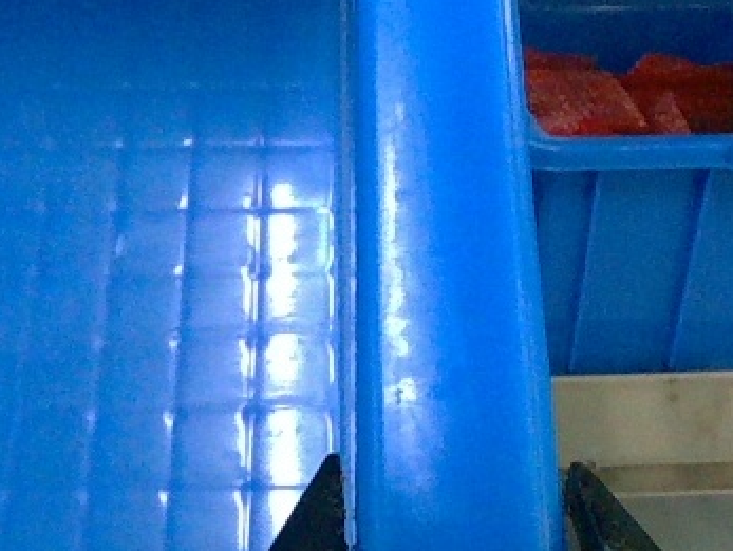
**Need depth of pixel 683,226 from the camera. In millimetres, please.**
Around 506 millimetres

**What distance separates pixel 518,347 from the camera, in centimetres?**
Around 8.0 centimetres

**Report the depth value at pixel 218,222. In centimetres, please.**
Around 25.2 centimetres

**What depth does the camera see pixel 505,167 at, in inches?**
Around 3.4 inches

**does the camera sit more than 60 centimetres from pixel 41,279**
No

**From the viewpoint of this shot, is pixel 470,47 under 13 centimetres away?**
Yes

